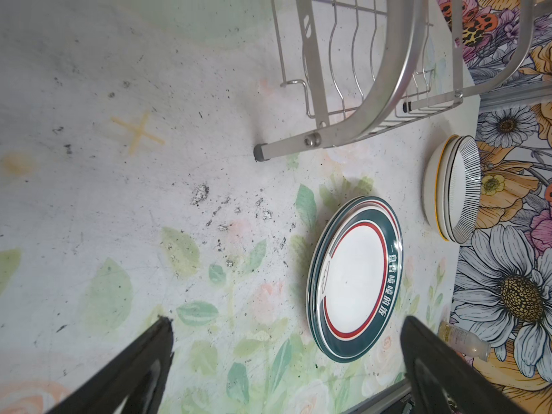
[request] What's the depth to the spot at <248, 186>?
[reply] 22.2 centimeters
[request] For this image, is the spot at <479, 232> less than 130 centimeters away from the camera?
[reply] Yes
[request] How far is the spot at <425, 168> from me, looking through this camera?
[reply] 45.6 centimeters
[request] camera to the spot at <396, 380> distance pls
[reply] 45.0 centimeters
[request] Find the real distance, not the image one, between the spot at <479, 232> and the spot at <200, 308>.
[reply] 80.4 centimeters
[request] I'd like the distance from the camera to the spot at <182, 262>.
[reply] 19.4 centimeters
